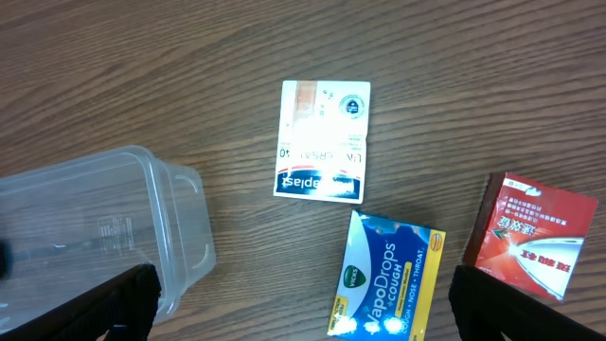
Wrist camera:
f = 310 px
Query: How far forward until the jaws are level with the container at pixel (104, 213)? Measure in meters.
Result: Around 0.219 metres.
Query: What lateral offset do the fingertips have to make up to be aligned with the container at pixel (104, 213)? Measure in meters.
Result: Left 0.222 metres.
Query: Please say whether the red box at pixel (533, 222) lies to the right of the robot's hand. Write 1 for yes and 0 for no.
Result: 1
Query: Tell me how far into the scene the red box at pixel (533, 222) sits, measured from the camera. Measure in meters.
Result: Around 0.248 metres.
